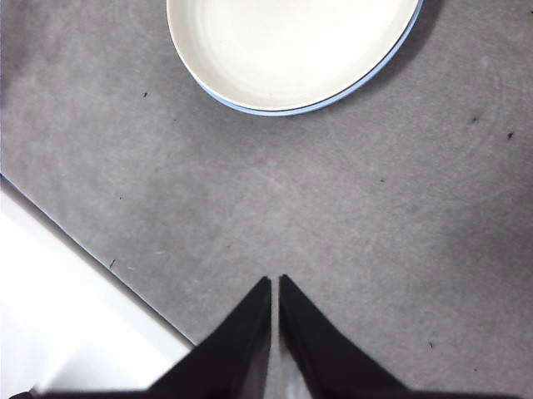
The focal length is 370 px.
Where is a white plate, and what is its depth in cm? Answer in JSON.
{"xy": [272, 57], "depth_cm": 31.2}
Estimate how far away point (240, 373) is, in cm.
7.1
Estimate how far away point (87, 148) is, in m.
0.368
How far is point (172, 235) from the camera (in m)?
0.325
